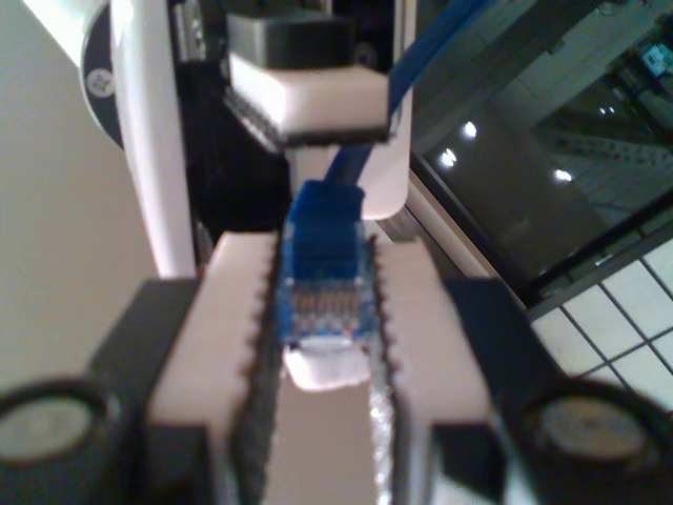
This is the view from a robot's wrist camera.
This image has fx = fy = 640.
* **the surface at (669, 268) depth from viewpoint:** 201 centimetres
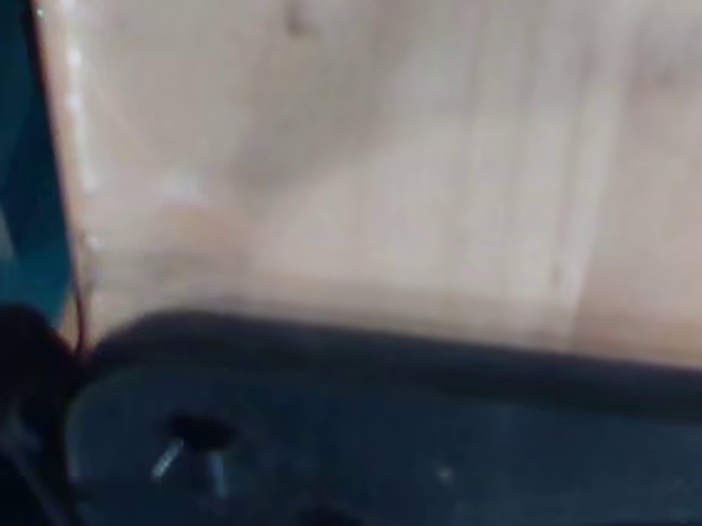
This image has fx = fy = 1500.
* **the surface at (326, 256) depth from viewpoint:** 12 centimetres
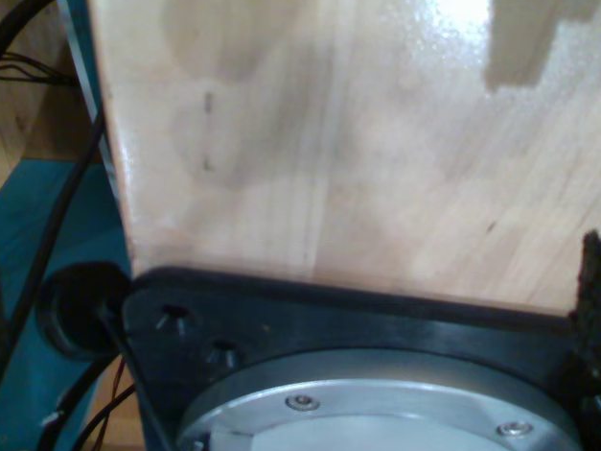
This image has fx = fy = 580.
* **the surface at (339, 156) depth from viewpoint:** 11 centimetres
